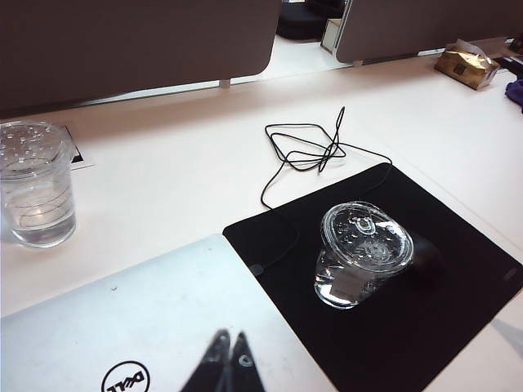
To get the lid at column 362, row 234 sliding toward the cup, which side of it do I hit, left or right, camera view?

Right

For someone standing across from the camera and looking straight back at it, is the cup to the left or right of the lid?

Right

